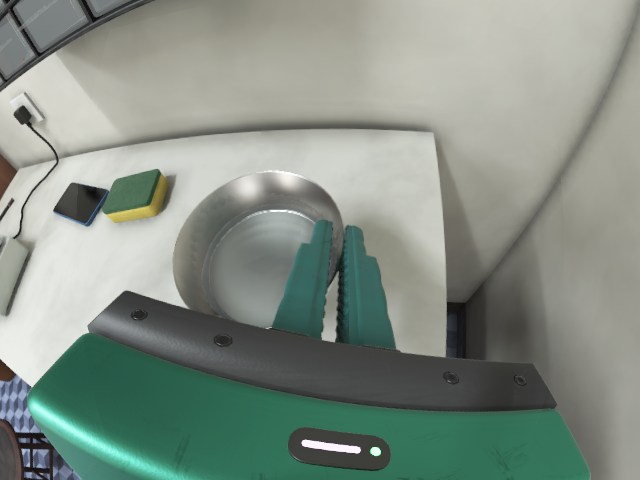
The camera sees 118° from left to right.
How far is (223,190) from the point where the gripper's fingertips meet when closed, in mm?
95

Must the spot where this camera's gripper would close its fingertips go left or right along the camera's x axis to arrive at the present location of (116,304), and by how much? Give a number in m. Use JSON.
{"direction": "left", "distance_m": 0.066}

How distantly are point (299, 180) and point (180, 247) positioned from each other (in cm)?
9.9

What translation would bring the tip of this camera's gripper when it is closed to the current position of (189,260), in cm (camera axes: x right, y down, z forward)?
(-10.7, 1.5, 0.6)

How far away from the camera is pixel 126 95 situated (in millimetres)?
412

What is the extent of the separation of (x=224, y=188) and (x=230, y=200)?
1.2 cm

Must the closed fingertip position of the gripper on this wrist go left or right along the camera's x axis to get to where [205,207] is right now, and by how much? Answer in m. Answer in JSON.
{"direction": "left", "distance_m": 0.098}

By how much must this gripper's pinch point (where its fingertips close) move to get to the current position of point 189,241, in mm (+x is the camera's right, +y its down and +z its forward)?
(-108, 2, 9)

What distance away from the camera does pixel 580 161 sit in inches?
13.86

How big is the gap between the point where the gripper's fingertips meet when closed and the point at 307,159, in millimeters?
223

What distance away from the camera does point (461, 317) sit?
98.4 centimetres

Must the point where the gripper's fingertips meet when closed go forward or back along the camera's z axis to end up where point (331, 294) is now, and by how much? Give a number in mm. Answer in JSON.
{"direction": "forward", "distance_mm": 97}

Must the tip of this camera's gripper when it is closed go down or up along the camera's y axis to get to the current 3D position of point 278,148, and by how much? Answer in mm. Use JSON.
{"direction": "up", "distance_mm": 128}

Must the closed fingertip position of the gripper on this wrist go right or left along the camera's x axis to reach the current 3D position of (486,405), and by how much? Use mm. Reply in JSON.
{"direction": "right", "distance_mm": 30}

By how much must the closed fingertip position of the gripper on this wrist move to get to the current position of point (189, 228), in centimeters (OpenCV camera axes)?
(-10.8, -0.8, 0.9)

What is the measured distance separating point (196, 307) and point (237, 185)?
3.84 inches

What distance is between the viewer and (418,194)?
1.147ft

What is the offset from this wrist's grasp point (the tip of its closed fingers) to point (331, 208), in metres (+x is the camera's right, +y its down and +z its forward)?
(-0.003, -0.021, 0.001)

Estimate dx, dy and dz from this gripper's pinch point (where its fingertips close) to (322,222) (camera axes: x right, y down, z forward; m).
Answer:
(-0.009, -0.011, -0.012)

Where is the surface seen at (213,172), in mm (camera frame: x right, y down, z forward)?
(-152, -96, 418)
